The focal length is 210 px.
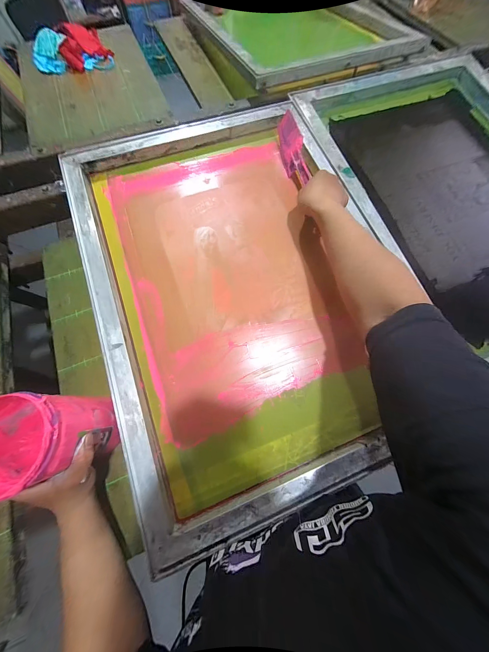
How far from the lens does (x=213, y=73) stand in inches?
26.34

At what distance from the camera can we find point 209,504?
294 millimetres

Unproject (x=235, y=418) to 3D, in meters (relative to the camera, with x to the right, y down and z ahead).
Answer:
(-0.014, 0.143, 0.321)

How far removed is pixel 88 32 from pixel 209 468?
1.35m

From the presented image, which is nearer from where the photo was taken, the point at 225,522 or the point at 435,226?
the point at 225,522

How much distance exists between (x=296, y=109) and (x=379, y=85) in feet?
0.82

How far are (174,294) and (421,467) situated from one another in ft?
1.31

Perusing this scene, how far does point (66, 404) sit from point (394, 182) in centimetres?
72.9

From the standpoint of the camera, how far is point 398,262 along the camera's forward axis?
24.3 cm

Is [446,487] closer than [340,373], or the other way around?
[446,487]

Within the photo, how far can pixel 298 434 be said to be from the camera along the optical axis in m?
0.32

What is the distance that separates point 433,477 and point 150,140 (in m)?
0.68

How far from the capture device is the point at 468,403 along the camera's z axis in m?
0.17

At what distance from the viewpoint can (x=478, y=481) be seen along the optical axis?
0.17 meters

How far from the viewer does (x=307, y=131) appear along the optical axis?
1.500 feet

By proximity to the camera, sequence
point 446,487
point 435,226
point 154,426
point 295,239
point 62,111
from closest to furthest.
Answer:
point 446,487 → point 154,426 → point 295,239 → point 435,226 → point 62,111

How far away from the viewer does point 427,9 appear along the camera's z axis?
810 millimetres

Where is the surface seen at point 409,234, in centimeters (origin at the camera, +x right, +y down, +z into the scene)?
(35.3, -19.6, 44.5)

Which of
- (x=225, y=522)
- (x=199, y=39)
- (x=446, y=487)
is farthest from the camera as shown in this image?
(x=199, y=39)

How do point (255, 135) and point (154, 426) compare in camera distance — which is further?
point (255, 135)

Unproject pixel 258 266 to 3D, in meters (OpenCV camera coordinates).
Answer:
(0.027, -0.112, 0.392)

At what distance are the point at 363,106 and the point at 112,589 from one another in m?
1.01

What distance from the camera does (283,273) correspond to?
38.9cm
